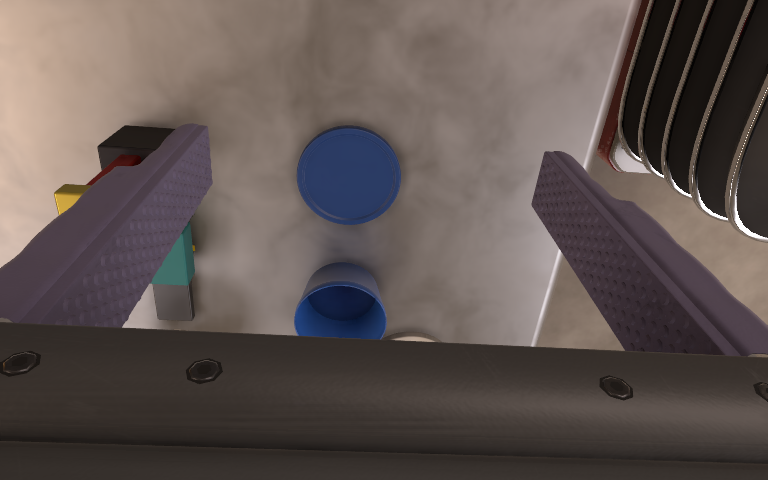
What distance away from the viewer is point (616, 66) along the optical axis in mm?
443

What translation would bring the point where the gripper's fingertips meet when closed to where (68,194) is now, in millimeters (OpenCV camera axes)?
(-194, 0, 119)

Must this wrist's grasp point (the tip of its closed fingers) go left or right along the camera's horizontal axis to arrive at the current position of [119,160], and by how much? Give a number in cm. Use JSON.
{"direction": "left", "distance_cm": 19.6}

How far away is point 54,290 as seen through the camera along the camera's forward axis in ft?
0.33

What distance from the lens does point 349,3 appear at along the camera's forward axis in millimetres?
409

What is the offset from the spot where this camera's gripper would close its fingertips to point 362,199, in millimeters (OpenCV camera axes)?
(-17, -9, 278)

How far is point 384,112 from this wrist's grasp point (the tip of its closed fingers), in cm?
26.0

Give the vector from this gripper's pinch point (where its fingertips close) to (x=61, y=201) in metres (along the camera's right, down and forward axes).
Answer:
(-0.200, 0.005, 0.121)

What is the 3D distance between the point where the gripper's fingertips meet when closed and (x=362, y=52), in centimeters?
25.5

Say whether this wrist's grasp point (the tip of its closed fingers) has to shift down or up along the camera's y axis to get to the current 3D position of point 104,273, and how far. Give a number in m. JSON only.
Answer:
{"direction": "down", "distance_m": 0.036}

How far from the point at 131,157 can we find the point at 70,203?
0.08 meters

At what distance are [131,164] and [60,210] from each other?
0.07m

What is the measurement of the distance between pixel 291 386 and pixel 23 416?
0.03 meters

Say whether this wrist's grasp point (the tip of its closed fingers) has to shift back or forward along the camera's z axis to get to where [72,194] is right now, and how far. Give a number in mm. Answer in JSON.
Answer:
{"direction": "forward", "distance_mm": 119}

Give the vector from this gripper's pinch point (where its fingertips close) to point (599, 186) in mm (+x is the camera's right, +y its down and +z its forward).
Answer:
(75, 11, -31)

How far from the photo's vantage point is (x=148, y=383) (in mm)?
69

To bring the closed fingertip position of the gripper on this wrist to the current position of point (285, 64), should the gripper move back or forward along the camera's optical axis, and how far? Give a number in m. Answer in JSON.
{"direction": "forward", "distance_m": 0.223}

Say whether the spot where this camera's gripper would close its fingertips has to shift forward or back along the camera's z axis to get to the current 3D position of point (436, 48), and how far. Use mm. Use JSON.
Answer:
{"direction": "forward", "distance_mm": 222}

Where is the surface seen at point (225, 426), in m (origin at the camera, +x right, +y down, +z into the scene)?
(-0.019, 0.023, 0.064)

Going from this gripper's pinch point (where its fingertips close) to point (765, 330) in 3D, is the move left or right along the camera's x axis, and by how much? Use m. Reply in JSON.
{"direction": "right", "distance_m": 0.083}
